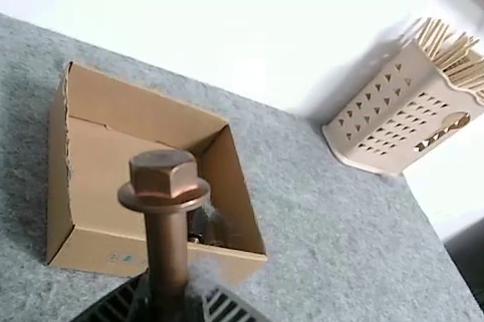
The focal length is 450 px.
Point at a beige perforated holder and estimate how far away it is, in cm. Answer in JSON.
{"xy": [410, 108], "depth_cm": 56.6}
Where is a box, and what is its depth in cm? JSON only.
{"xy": [106, 119], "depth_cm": 39.8}
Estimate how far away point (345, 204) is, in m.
0.572
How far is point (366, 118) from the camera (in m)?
0.602
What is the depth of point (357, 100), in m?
0.616
